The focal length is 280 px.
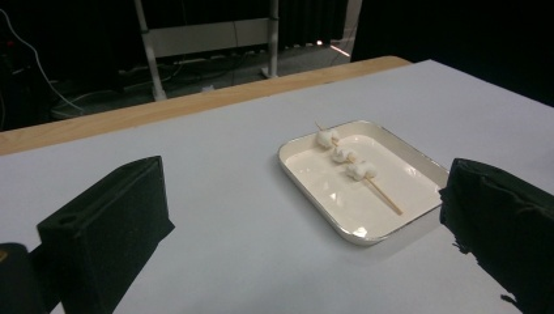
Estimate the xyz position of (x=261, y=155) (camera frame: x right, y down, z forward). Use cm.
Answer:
(-1.8, -0.3, 34.1)

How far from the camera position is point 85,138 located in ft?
1.165

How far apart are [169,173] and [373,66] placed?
49.6 centimetres

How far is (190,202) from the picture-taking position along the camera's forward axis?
27.9 cm

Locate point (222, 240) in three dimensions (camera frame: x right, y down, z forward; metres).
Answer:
(-0.047, 0.072, 0.247)

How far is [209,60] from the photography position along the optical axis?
213.1cm

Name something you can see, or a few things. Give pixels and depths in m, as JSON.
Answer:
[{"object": "skewer", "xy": [356, 172], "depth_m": 0.304}]

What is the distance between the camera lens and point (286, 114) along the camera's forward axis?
414 mm

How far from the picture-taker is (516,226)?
0.062 m

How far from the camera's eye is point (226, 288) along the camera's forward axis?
0.703 feet

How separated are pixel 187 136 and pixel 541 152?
0.456 meters

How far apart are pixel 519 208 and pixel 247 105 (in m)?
0.394

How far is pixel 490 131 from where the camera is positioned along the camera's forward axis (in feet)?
1.308

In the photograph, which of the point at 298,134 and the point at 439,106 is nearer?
the point at 298,134

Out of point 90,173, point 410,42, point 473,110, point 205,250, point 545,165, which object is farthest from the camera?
point 410,42

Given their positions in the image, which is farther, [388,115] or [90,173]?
[388,115]

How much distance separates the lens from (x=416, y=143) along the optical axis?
1.216 feet

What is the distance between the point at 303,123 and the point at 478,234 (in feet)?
1.087
